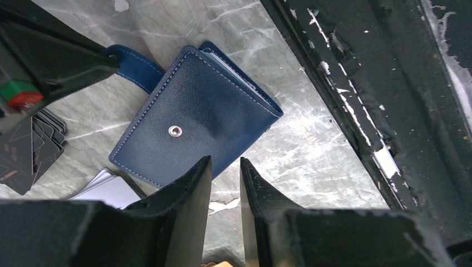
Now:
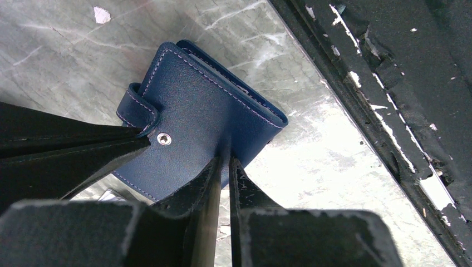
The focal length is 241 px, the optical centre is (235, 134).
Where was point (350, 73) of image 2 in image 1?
[322, 62]
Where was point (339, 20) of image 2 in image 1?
[314, 21]
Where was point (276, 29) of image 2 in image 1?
[267, 25]
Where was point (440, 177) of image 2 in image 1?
[389, 150]
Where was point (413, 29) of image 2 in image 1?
[366, 31]
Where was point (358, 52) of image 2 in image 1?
[328, 46]
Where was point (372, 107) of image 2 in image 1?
[338, 90]
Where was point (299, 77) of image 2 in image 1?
[283, 64]
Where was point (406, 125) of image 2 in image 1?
[363, 106]
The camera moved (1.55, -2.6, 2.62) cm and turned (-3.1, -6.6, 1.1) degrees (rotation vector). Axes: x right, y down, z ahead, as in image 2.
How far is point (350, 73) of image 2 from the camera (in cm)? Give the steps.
Same point in image 1: (322, 62)
Lens distortion: small
Without the rotation = (322, 62) rotated by (3.1, 6.6, -1.1) degrees = (355, 41)
Parallax in y = 41 - 73 = -32 px
Pixels from centre = 41 - 134 = -93 px
Depth = (focal length * move down - pixels from centre * move ahead) / parallax = (241 * (-2.6) - (-93) * 2.62) / (-32) = (-626.6 - (-243.66)) / (-32) = -382.94 / (-32) = 12.0 cm
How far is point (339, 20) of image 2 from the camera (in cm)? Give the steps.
Same point in image 1: (314, 21)
Lens distortion: small
Without the rotation = (314, 21) rotated by (3.1, 6.6, -1.1) degrees = (346, -3)
Parallax in y = -3 - 20 = -23 px
Pixels from centre = -3 - 134 = -137 px
Depth = (focal length * move down - pixels from centre * move ahead) / parallax = (241 * (-2.6) - (-137) * 2.62) / (-23) = (-626.6 - (-358.94)) / (-23) = -267.66 / (-23) = 11.6 cm
